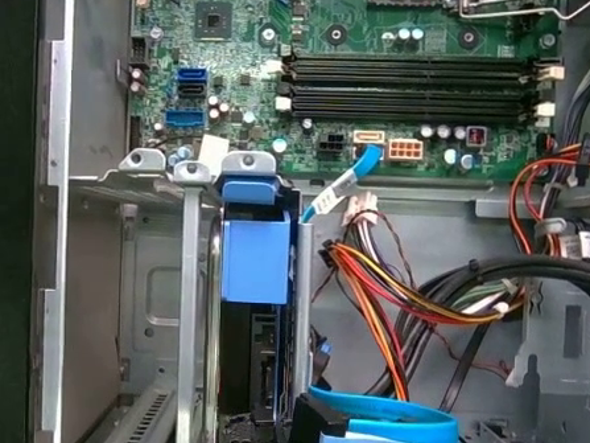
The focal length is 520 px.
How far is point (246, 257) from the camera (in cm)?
16.7
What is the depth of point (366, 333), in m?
0.317
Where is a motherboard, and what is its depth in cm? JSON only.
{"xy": [304, 41], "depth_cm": 30.2}
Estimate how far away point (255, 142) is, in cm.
30.4
